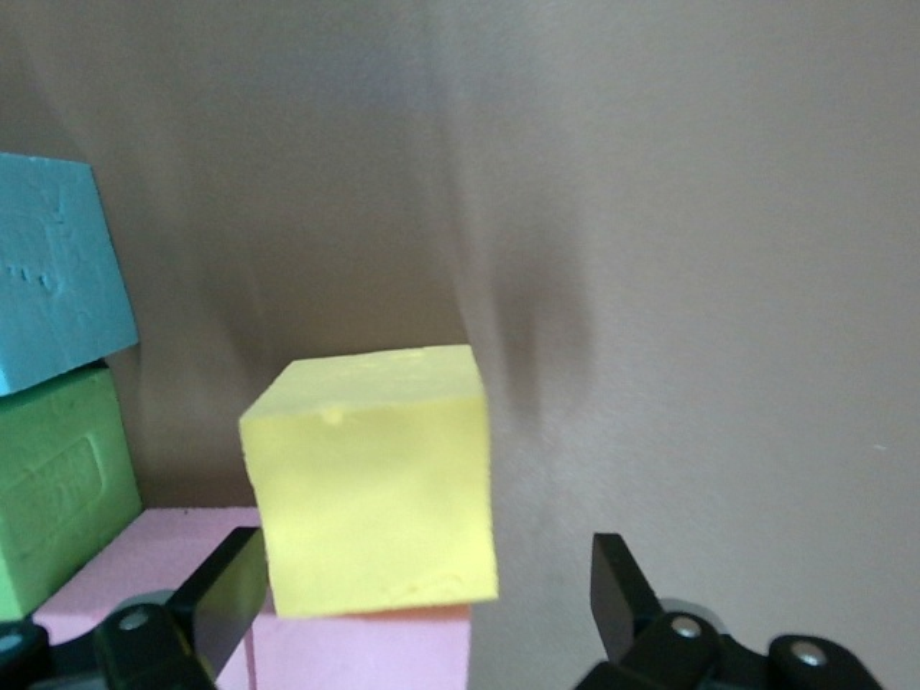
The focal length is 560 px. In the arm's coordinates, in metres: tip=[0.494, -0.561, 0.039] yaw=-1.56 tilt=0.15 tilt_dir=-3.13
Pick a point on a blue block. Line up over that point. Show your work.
Blue block: pixel (51, 273)
Where the gripper would land: (429, 561)
Offset right in the image ≈ -0.106 m
Offset up in the image ≈ 0.086 m
Image right, in the arm's axes = (cos(yaw), sin(yaw)) = (cos(-1.56), sin(-1.56)) = (0.011, -1.000)
Image up, in the arm's axes = (-sin(yaw), cos(yaw)) = (1.000, 0.011)
Move = offset right × image right + offset up × image up = -0.106 × (0.011, -1.000) + 0.086 × (1.000, 0.011) = (0.085, 0.107) m
Target = tip + move = (0.494, -0.561) + (0.085, 0.107) = (0.579, -0.454) m
Distance to move = √(0.085² + 0.107²) = 0.137 m
Lined up to begin with (within 0.02 m)? 0.137 ≥ 0.02, so no
